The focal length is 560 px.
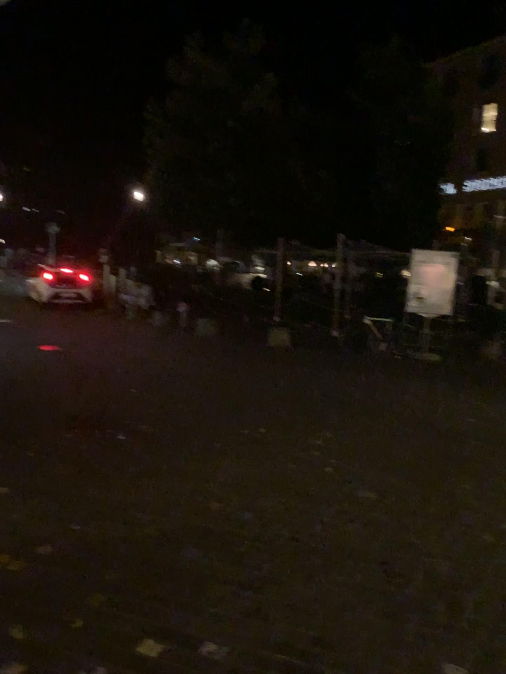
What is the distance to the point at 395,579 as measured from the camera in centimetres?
301

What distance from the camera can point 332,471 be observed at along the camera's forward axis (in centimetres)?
468

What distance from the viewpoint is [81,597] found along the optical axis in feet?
8.87

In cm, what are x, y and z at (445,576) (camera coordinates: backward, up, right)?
(-307, -135, 106)

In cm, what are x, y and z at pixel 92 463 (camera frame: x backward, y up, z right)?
(-462, -110, -131)

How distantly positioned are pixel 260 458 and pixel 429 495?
147 cm

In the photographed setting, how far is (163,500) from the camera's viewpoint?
3.94 metres

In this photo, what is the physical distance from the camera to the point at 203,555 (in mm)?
3174

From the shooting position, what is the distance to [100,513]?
367 cm

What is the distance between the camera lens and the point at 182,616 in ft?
8.52

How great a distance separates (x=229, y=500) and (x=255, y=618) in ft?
4.61

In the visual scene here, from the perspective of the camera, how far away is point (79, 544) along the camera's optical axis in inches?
127

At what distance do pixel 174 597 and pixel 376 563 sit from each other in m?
1.16

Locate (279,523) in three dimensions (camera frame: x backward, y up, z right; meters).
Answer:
(-3.64, -1.26, 0.18)

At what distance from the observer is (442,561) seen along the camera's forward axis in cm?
324
